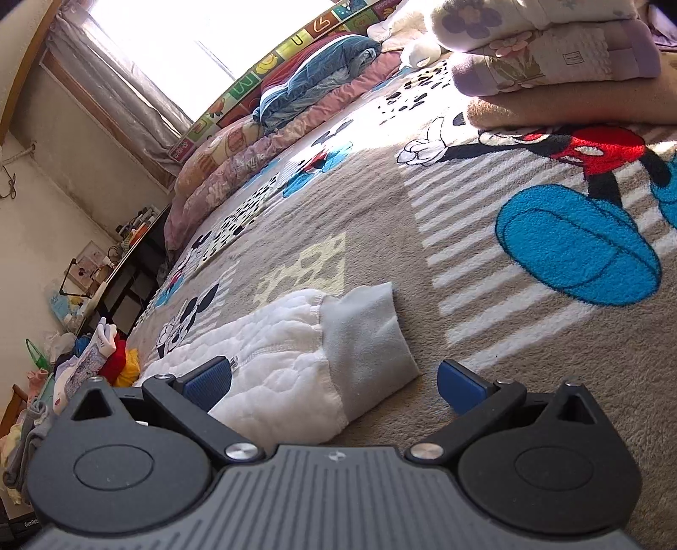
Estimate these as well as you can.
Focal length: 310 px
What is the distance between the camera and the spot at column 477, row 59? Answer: 212 millimeters
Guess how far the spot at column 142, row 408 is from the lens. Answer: 75 millimeters
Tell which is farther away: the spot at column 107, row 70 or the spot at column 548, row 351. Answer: the spot at column 107, row 70
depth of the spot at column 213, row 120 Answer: 1444 millimeters
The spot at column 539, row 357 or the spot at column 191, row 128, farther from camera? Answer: the spot at column 191, row 128
